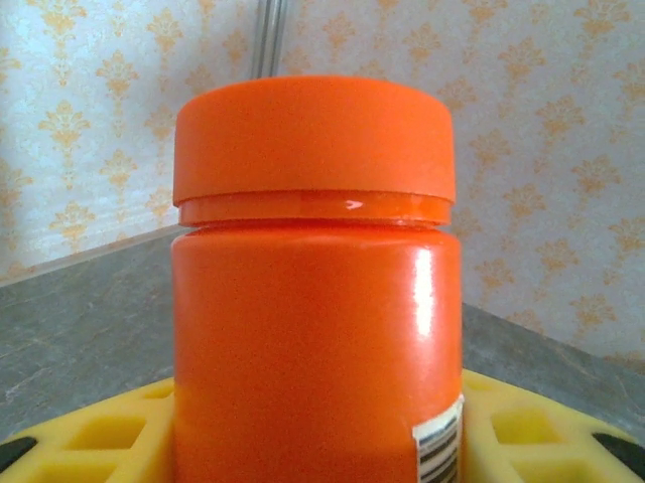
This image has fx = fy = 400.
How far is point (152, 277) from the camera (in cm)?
49.9
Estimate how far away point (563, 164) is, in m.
0.547
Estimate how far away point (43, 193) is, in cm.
47.2
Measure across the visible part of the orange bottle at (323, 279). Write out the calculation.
Actual span: about 4.5 cm
Edge pixels: (174, 281), (459, 278)
Span in pixels = sqrt((459 - 174)^2 + (281 - 278)^2) = 285 px
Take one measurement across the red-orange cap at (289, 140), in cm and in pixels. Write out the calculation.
Actual span: about 4.5 cm
Edge pixels: (175, 141), (451, 140)
Span in pixels = sqrt((451 - 175)^2 + (141 - 140)^2) = 276 px
